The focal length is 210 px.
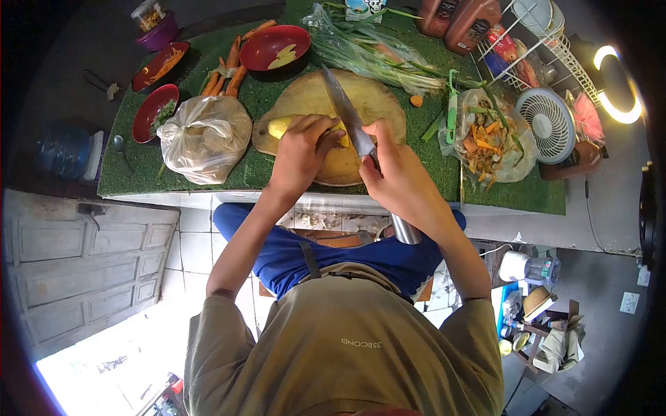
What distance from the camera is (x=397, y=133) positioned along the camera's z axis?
0.34m

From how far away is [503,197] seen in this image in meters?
0.37

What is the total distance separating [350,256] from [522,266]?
95.7 centimetres

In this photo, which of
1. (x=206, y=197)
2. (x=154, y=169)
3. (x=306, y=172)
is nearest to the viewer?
(x=306, y=172)

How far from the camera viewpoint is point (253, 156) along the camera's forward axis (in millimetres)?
348

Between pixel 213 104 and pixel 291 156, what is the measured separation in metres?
0.18

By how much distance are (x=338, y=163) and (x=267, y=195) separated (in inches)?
4.84

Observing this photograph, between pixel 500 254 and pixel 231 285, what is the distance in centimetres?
127.3

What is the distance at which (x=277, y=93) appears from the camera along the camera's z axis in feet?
1.17

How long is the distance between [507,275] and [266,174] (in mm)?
1254

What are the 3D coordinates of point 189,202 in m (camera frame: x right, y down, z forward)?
(-1.015, -0.102, 1.286)

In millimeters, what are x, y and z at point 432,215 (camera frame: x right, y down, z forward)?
(113, -1, 220)

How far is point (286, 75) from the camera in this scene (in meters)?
0.36

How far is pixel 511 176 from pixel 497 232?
725 millimetres

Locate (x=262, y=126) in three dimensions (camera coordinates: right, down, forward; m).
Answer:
(-0.119, -0.157, 0.336)

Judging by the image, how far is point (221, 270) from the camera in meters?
0.32

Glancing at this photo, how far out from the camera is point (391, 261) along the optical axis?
567 mm

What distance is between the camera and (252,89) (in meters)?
0.36

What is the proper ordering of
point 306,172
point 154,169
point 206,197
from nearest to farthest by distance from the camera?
point 306,172 < point 154,169 < point 206,197

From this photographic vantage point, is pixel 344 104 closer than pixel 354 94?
Yes

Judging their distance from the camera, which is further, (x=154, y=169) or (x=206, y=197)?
(x=206, y=197)

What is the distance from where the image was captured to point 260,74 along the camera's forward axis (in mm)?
366
